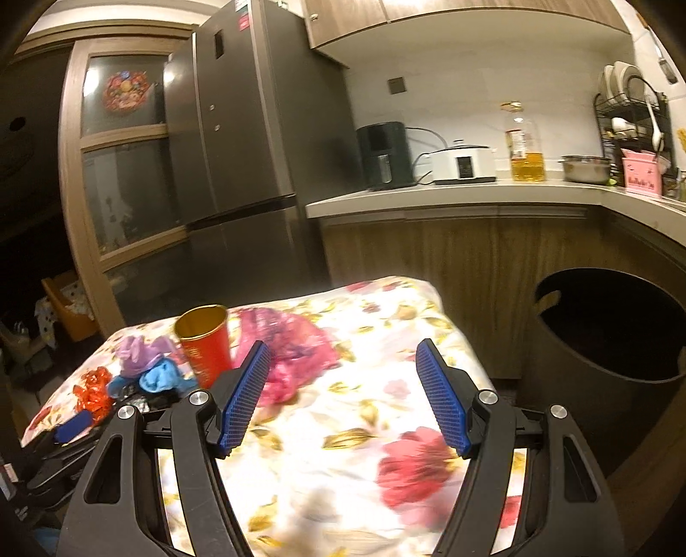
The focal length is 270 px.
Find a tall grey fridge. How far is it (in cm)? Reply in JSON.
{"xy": [240, 150], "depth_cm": 81.3}
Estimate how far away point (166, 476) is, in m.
0.154
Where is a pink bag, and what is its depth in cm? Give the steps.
Pixel: (292, 347)
Edges: (254, 307), (301, 386)
Size in the image = √((301 - 254)² + (386 - 307)²) = 92 px
Physical size ≈ 9.5 cm
Distance = focal length × physical size / size in the image = 270 × 9.5 / 92 = 27.9 cm
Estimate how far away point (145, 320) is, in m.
1.057
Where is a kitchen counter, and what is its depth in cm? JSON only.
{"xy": [450, 197], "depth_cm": 68.9}
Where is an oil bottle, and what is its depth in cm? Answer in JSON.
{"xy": [523, 146], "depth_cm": 75.3}
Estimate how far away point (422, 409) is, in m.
0.222
